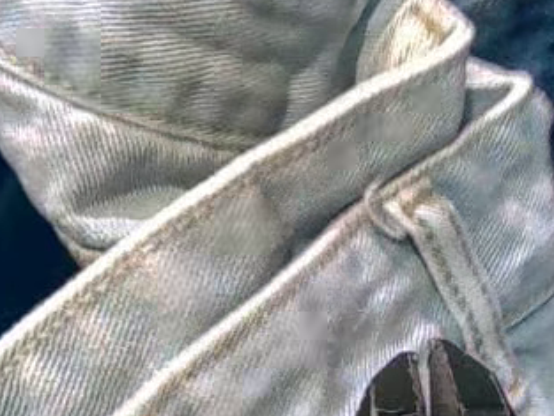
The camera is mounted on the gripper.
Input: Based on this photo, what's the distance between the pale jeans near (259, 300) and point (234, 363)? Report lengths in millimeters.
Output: 10mm
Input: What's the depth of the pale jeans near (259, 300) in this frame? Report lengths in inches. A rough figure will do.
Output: 4in
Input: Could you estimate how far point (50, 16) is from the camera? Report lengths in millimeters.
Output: 120mm
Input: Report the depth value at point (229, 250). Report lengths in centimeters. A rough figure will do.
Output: 11cm
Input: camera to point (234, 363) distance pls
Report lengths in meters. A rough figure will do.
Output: 0.10m
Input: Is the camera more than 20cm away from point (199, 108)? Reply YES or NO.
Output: NO
